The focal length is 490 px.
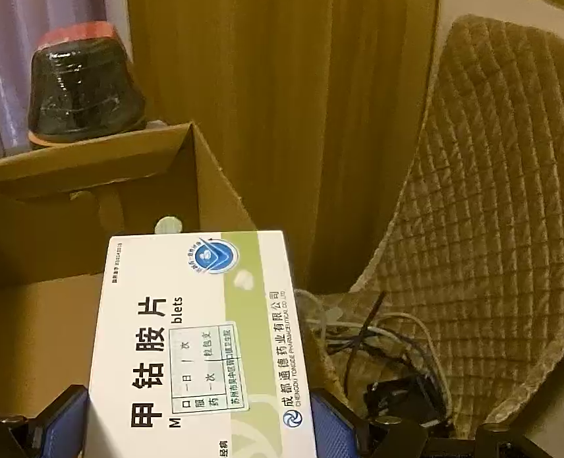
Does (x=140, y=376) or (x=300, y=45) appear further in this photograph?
(x=300, y=45)

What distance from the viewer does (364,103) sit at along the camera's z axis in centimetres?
81.8

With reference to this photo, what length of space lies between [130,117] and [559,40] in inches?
20.18

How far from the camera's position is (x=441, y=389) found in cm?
70.5

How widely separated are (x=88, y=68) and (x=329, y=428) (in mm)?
427

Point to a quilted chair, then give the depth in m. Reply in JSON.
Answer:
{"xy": [522, 218], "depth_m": 0.586}

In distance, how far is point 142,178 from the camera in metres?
0.390

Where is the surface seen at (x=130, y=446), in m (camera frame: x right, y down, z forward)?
(-0.039, 0.058, 0.118)

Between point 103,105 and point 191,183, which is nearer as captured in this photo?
point 191,183

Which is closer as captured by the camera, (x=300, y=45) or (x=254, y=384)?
(x=254, y=384)

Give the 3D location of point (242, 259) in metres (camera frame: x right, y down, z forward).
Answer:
(-0.014, 0.011, 0.171)

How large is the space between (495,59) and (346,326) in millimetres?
471

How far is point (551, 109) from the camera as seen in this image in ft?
1.728

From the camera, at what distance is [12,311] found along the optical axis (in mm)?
375

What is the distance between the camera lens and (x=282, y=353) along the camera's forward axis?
0.145m

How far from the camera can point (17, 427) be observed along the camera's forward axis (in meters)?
0.086

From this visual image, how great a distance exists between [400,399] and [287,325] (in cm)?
61.2

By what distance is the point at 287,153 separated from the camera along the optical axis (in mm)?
821
